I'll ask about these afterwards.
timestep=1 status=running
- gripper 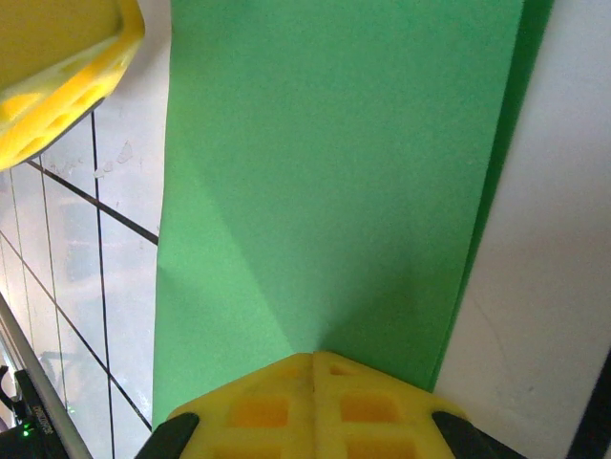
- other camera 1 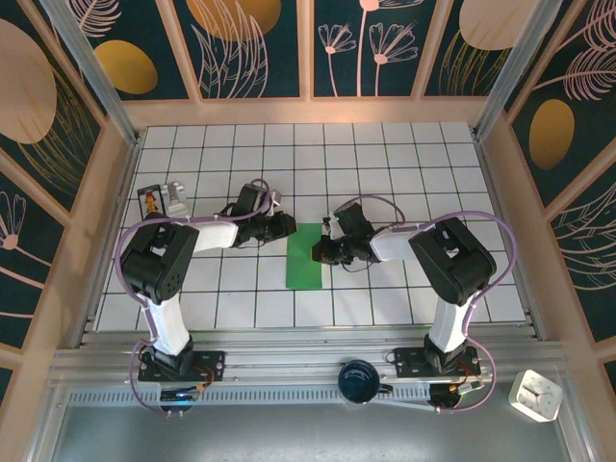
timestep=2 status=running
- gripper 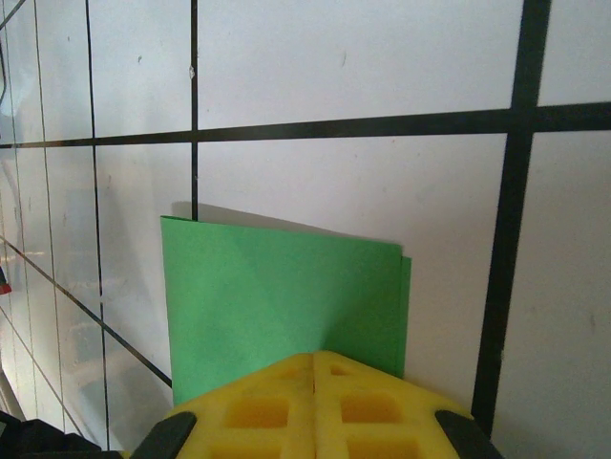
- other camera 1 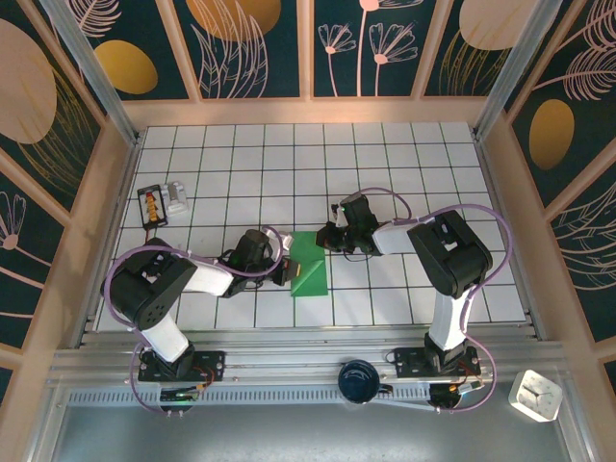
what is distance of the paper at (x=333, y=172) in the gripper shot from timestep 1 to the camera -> Looks like 8.3 centimeters.
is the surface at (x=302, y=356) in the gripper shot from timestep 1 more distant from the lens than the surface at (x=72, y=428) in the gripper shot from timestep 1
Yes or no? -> No
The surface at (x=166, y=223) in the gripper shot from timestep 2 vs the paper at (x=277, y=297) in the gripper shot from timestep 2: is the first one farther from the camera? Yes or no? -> Yes
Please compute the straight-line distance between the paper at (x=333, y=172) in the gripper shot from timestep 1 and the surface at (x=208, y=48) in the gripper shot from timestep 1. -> About 5.6 centimeters, straight-line.
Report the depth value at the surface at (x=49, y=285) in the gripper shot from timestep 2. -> It's about 29.1 centimeters away.
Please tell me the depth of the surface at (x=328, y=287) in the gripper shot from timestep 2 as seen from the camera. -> Around 9.1 centimeters.
